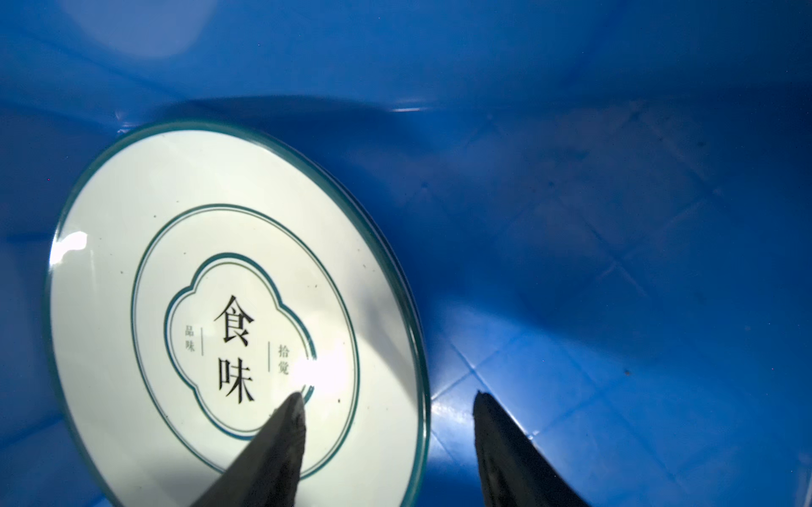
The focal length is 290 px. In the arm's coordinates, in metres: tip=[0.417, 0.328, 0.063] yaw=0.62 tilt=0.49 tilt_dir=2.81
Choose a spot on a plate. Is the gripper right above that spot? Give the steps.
Plate: pixel (226, 291)
Spot straight below the gripper: (398, 388)
Offset right in the picture: about -0.086 m
Offset up in the picture: about 0.027 m
Picture right, in the arm's axes = (cos(yaw), sin(yaw)) = (cos(0.62), sin(0.62)) = (0.814, 0.581)
Picture up, in the arm's axes = (-sin(yaw), cos(yaw)) = (-0.581, 0.814)
Move = offset right * picture right + offset up * picture up = -0.086 * (0.814, 0.581) + 0.027 * (-0.581, 0.814) = (-0.086, -0.028) m
Target = tip + move = (0.417, 0.328) + (-0.086, -0.028) = (0.331, 0.300) m
Distance to move = sqrt((-0.086)^2 + (-0.028)^2) = 0.090 m
Lined up (within 0.02 m)? 0.090 >= 0.02, so no
